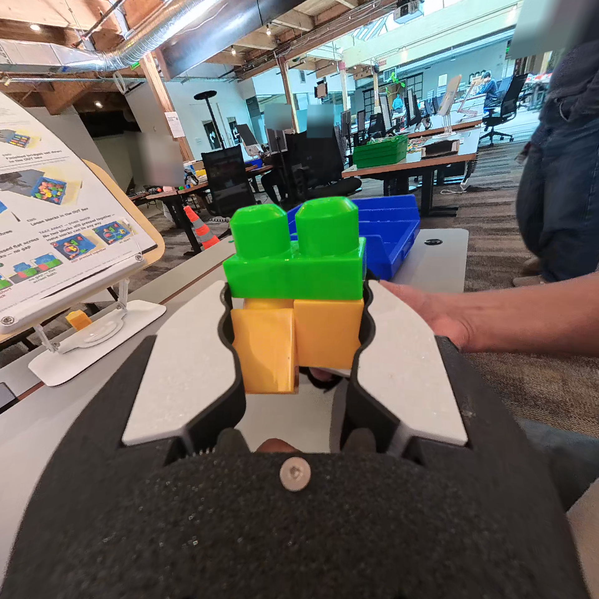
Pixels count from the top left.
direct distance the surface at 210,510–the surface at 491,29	7.75 m
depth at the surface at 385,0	4.91 m
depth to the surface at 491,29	4.68 m
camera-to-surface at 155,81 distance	4.51 m
